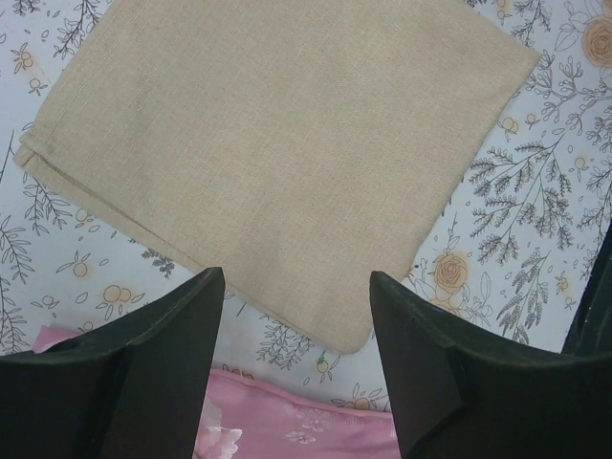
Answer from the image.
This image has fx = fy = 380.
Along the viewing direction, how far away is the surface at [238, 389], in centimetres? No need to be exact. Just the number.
23
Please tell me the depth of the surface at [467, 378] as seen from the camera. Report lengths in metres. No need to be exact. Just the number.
0.06
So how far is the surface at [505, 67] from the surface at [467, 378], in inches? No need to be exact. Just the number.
11
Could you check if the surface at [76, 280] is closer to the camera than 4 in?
No
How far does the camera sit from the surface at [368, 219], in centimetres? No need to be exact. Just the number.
26
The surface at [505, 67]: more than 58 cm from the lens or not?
No
